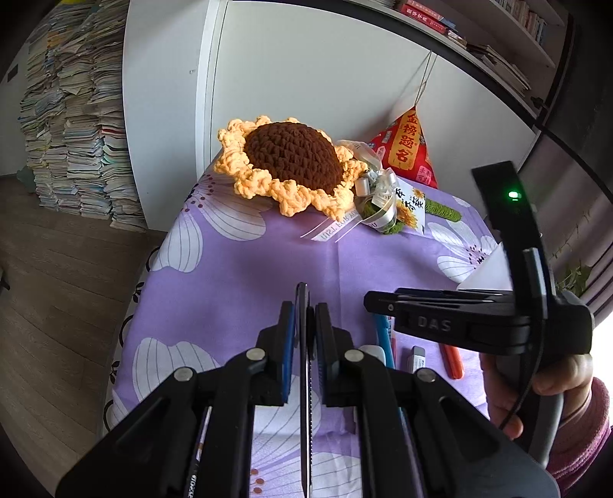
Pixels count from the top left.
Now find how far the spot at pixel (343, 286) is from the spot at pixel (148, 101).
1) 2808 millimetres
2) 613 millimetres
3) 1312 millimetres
2
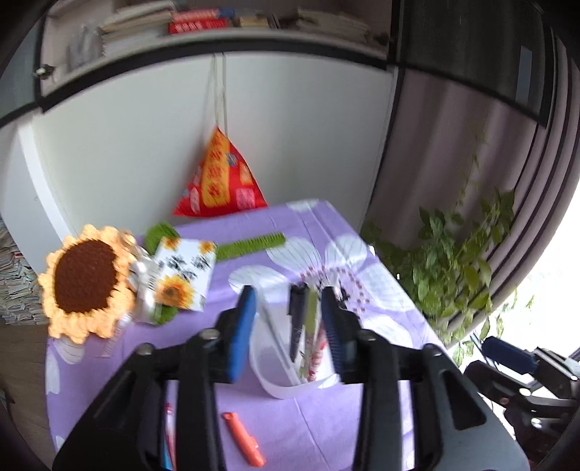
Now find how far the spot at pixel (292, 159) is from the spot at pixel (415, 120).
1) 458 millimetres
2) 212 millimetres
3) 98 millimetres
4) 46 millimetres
1
